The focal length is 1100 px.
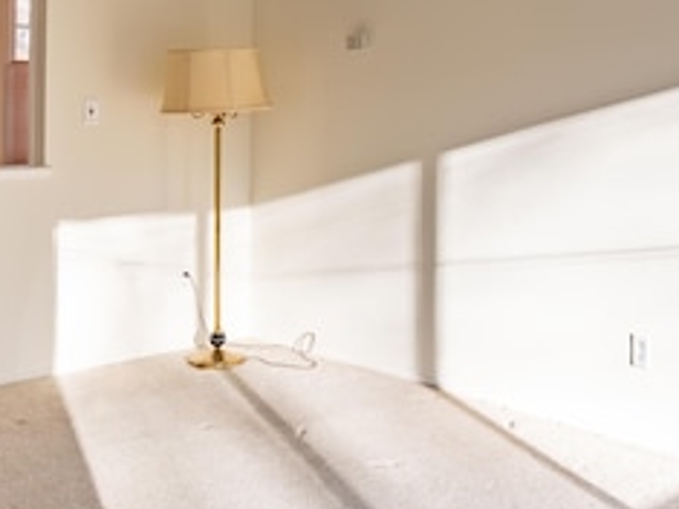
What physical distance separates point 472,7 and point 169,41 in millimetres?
1670

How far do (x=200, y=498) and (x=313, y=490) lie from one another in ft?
1.12

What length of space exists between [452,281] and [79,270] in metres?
1.74

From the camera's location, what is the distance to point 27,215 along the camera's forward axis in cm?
506

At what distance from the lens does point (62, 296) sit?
17.1ft

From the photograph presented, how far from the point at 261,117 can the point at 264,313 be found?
980mm

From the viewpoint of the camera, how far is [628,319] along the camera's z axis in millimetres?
3884

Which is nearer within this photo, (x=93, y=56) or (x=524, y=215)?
(x=524, y=215)

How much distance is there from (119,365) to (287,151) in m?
1.24

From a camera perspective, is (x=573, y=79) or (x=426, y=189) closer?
(x=573, y=79)

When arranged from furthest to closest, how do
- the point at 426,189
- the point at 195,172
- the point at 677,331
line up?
the point at 195,172
the point at 426,189
the point at 677,331

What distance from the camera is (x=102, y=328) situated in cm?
535

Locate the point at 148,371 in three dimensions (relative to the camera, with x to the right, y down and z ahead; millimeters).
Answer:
(-822, 507, 5205)

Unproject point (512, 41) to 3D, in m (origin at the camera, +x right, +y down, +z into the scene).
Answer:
(0.67, -0.83, 4.21)

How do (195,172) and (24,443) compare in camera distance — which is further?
(195,172)

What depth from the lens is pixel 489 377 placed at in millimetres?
4476

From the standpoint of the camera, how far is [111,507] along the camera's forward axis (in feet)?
11.7

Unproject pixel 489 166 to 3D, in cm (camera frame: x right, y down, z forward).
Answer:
(60, -35, 436)

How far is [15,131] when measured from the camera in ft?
19.1

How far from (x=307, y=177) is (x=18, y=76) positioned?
5.17 ft

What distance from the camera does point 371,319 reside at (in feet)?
16.6

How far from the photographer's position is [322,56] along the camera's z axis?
521 centimetres

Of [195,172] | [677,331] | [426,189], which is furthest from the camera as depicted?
[195,172]
